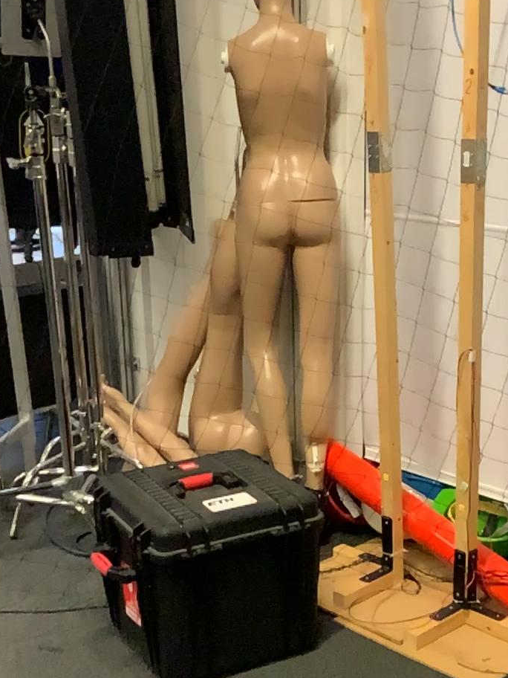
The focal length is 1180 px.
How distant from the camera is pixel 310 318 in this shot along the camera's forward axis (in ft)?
11.5

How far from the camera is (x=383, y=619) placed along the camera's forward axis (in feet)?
10.2

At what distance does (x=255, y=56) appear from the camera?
11.1ft

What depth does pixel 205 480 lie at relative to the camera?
9.68ft

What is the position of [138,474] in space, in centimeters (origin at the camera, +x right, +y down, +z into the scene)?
(-30, 35, 309)

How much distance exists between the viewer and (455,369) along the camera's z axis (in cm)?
279

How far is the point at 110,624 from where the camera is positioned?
3102 mm

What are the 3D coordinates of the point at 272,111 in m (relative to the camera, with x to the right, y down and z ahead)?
(0.05, -0.64, 3.39)

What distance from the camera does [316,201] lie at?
342 cm

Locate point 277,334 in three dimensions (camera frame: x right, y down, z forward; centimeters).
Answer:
(7, -1, 357)

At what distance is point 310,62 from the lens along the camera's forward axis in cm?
332

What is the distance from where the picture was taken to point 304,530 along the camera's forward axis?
290 cm
